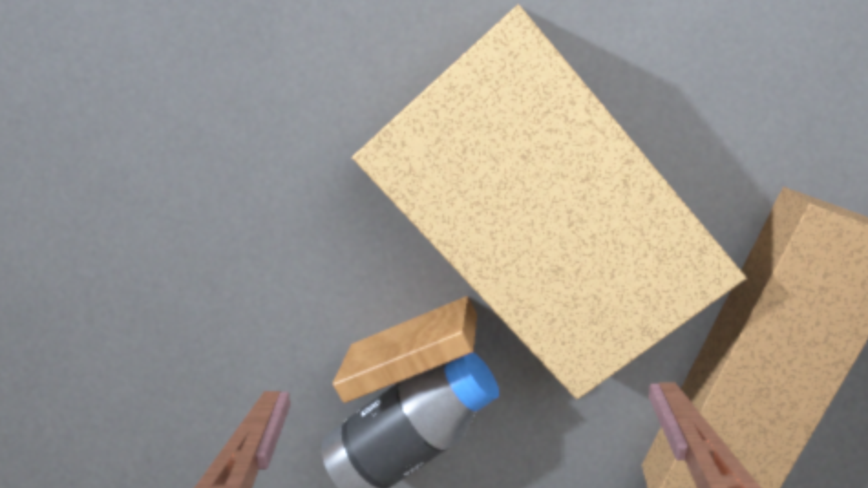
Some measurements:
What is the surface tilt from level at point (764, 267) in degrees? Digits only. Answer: 89
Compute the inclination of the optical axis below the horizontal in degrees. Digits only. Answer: 71
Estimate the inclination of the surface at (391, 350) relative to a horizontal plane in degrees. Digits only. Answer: 89
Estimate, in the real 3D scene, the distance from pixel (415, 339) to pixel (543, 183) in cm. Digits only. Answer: 11
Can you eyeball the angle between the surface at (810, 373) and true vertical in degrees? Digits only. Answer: 90
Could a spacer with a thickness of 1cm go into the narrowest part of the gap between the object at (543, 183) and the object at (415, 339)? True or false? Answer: true
